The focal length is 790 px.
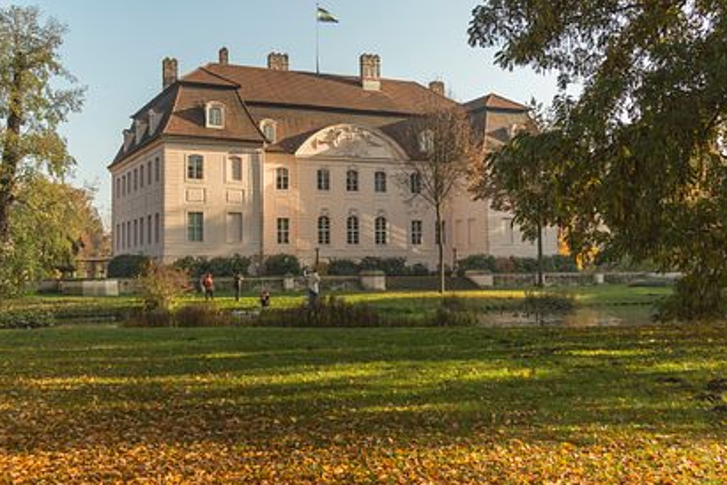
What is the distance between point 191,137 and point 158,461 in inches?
1410

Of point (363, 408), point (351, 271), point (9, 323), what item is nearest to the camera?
point (363, 408)

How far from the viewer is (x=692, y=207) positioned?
1349cm

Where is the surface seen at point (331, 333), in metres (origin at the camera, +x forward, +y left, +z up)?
(15.90, 0.65, -1.80)

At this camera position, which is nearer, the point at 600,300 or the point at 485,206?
the point at 600,300

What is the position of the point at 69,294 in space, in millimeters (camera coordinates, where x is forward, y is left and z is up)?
(32237, 12069, -2123)

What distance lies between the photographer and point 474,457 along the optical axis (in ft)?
19.9

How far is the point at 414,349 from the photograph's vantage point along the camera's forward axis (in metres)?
12.8

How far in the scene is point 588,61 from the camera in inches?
585

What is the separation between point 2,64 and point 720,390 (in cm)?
2761

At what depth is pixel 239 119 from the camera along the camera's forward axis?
4235cm

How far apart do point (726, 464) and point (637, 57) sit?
32.6 feet

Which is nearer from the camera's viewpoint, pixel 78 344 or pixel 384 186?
pixel 78 344

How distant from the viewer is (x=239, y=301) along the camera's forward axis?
25949 millimetres

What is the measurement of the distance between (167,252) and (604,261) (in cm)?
3026

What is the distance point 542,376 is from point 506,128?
37465mm

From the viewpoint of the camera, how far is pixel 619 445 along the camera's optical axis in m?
6.40

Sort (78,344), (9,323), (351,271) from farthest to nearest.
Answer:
1. (351,271)
2. (9,323)
3. (78,344)

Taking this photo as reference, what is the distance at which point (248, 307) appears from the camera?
75.8 ft

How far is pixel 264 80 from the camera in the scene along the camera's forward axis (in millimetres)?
46380

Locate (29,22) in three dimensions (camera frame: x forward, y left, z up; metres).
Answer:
(29.14, 12.68, 8.35)

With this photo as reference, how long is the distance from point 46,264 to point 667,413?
28421 mm

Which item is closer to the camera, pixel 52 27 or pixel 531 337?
pixel 531 337
